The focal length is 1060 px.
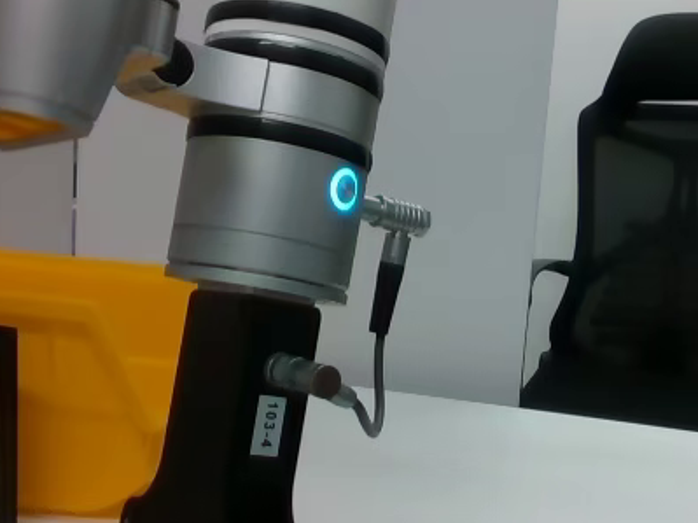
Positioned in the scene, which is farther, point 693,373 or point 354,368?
point 693,373

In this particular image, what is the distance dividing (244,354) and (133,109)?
639 mm

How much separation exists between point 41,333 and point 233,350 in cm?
26.5

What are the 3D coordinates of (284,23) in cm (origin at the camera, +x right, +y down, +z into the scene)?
(-1.8, -6.8, 31.0)

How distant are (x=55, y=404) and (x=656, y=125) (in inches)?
76.57

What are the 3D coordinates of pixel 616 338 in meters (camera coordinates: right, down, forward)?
(0.573, 0.165, 2.263)

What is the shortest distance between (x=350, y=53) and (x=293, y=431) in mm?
113

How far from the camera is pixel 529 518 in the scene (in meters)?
0.597

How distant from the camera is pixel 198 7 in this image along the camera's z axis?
88.7cm

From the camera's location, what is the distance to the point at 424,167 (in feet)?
2.873

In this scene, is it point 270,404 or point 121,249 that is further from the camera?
point 121,249

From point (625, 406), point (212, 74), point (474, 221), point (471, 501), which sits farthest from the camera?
point (625, 406)

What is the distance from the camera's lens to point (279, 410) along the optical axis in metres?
0.313

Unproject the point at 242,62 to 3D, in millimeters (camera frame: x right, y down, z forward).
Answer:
(-30, -57, 307)

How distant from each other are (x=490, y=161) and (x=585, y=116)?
1.527 metres

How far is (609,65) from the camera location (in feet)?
7.955

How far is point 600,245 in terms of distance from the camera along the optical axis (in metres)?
2.302

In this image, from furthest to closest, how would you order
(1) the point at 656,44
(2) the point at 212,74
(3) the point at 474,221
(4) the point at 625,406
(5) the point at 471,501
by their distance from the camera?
(1) the point at 656,44 > (4) the point at 625,406 > (3) the point at 474,221 > (5) the point at 471,501 > (2) the point at 212,74

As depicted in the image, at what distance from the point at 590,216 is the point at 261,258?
207.8 cm

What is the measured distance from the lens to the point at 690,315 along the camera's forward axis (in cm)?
222.6

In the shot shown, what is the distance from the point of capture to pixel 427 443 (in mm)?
727

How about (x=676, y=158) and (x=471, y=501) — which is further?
(x=676, y=158)

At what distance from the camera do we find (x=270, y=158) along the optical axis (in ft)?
1.011
